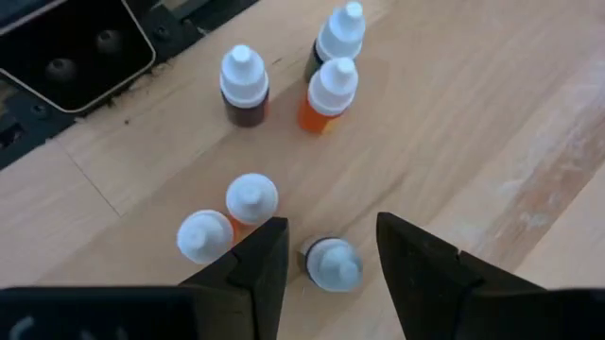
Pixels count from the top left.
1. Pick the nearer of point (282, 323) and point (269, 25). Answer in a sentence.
Point (282, 323) is closer.
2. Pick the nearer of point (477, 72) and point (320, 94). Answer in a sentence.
Point (320, 94) is closer.
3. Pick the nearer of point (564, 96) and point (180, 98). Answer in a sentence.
Point (180, 98) is closer.
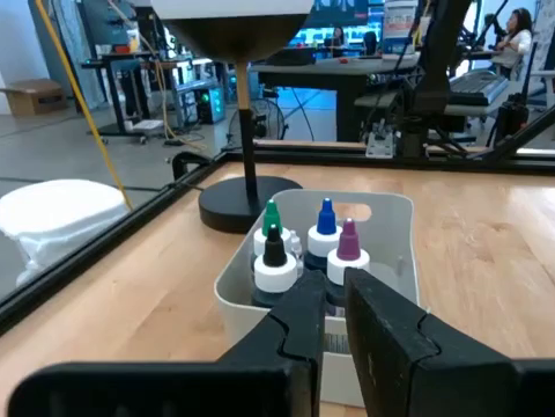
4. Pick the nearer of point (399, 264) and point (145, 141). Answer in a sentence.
Point (399, 264) is closer.
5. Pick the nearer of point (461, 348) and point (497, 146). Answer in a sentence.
Point (461, 348) is closer.
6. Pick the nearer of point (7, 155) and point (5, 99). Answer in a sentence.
Point (7, 155) is closer.
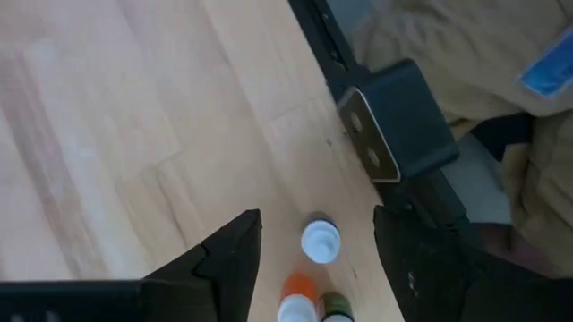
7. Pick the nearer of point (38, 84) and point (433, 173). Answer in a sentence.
Point (433, 173) is closer.
